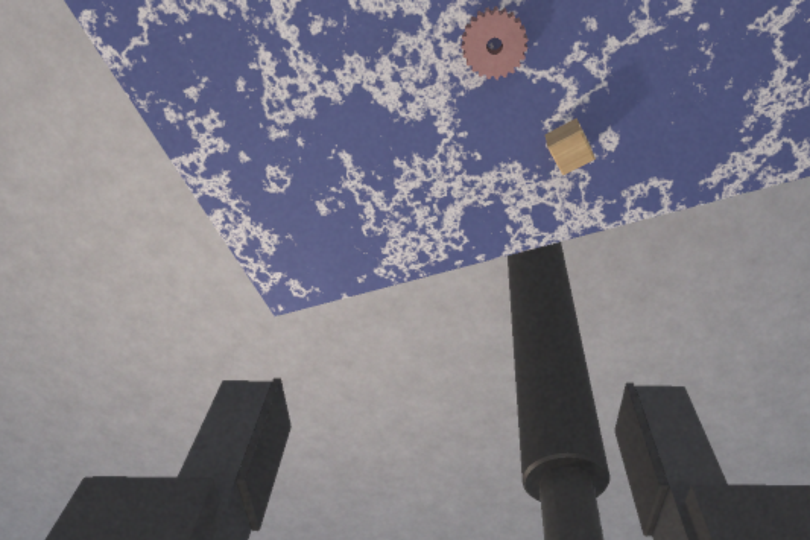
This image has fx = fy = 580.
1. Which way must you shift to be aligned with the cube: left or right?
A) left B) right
B) right
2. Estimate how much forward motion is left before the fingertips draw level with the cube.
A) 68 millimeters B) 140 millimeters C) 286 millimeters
C) 286 millimeters
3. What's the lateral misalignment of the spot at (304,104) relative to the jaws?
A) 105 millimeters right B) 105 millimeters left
B) 105 millimeters left
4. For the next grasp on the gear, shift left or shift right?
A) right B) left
A) right
